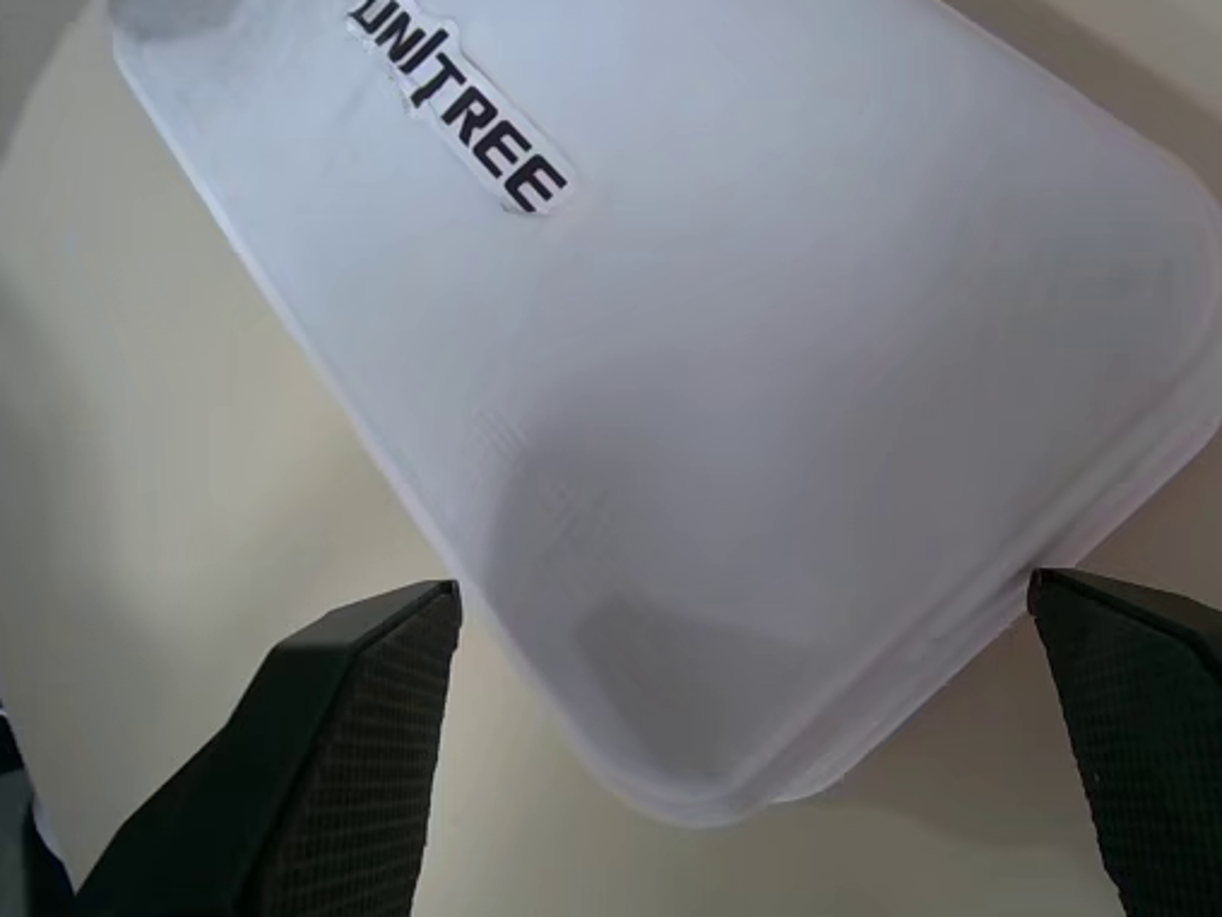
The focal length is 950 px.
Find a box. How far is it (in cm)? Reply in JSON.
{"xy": [691, 355], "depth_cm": 10.4}
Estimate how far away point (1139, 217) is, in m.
0.09
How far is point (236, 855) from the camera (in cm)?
5.7
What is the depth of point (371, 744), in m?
0.07
